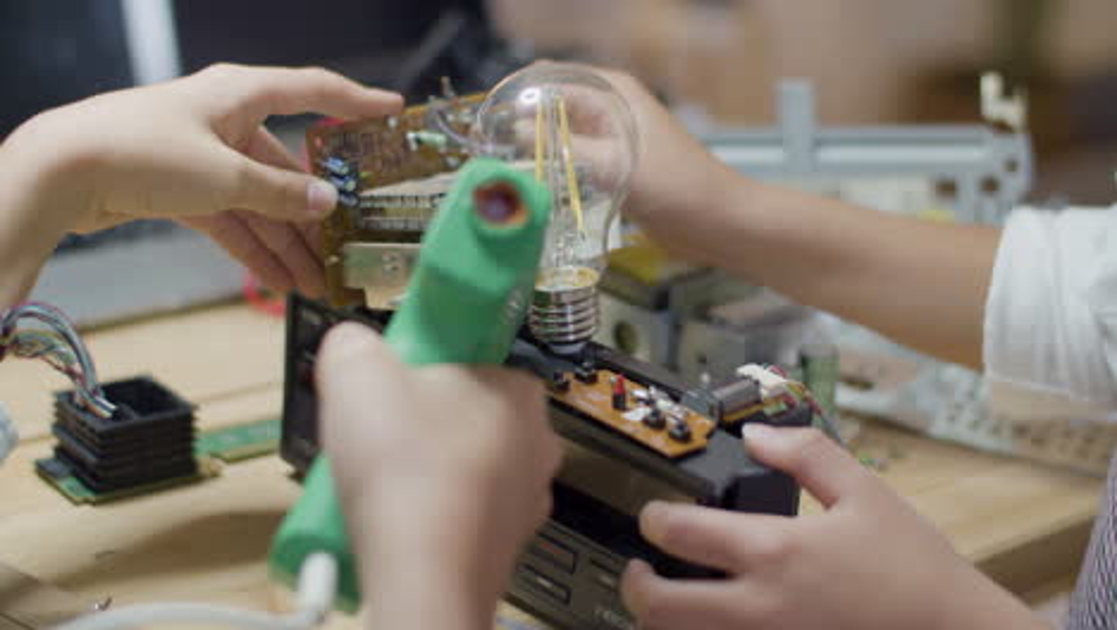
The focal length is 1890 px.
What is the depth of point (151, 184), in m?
0.71
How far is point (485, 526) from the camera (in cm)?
54.7
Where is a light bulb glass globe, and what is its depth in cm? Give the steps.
Location: (574, 175)
Opposite edges: (554, 63), (581, 342)
Size in the image = √((581 − 554)² + (342 − 63)²) = 280 px
Actual size ≈ 10.3 cm
Distance from the camera = focal length × actual size / size in the image = 1890 × 10.3 / 280 = 69.5 cm
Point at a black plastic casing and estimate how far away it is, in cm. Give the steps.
Location: (127, 437)
Opposite edges: (58, 440), (194, 433)
Size in the image = √((194 − 58)² + (440 − 433)²) = 136 px
Actual size ≈ 5.6 cm
Distance from the camera = focal length × actual size / size in the image = 1890 × 5.6 / 136 = 77.8 cm
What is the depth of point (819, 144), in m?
0.99
